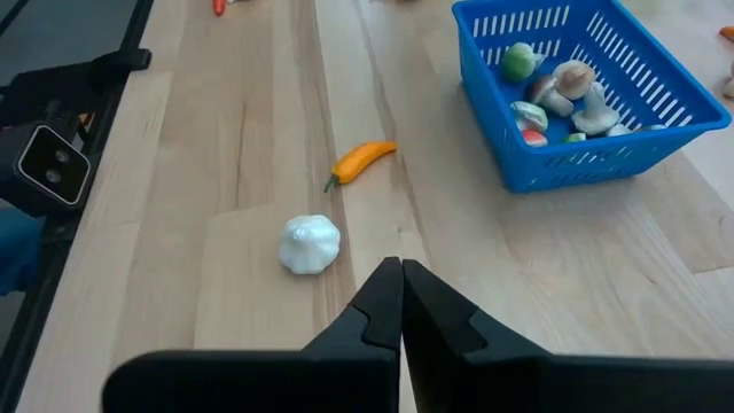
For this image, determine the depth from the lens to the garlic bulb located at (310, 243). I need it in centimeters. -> 20.7 cm
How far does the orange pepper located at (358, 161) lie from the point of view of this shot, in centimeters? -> 25.5 cm
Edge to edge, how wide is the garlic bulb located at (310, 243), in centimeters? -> 3.3 cm
